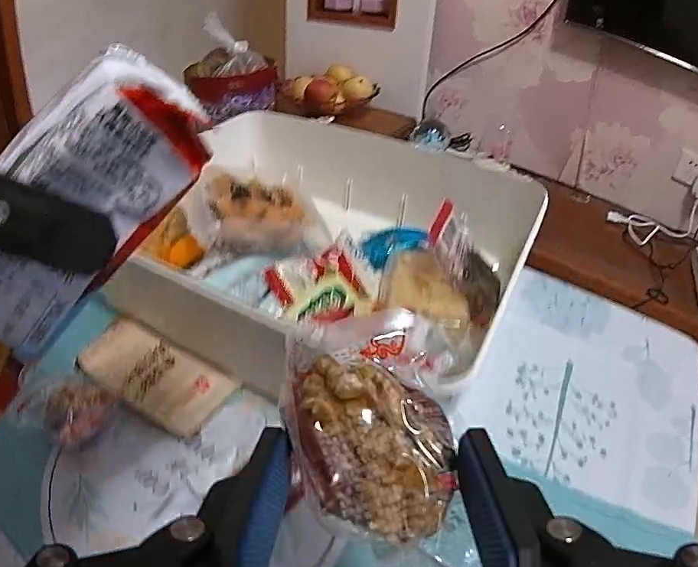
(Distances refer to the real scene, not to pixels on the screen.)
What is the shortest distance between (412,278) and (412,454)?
0.25m

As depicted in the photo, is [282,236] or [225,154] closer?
[282,236]

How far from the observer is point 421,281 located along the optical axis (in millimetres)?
346

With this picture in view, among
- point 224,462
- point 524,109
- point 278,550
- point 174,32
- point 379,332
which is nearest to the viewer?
point 379,332

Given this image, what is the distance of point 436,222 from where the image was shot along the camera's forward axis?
1.143ft

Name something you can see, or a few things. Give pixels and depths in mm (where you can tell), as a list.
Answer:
- small clear snack bag [74, 411]
- bin [487, 197]: 395 mm
- tan flat packet [158, 380]: 290 mm

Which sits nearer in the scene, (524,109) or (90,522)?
(90,522)

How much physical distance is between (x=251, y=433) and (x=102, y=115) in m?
0.22

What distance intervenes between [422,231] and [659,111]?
3.280 feet

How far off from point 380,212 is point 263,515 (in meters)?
0.39

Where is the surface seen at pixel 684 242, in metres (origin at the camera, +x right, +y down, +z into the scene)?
(0.907, -0.128, 1.035)

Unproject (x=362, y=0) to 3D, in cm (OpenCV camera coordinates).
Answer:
(2.8, -81.4, 116.8)

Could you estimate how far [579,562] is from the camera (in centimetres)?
6.1

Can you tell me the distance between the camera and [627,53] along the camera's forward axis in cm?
92.5

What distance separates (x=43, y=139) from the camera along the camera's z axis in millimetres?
101

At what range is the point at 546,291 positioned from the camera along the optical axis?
393 millimetres

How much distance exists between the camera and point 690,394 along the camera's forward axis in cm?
30.1

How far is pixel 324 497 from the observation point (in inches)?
4.20
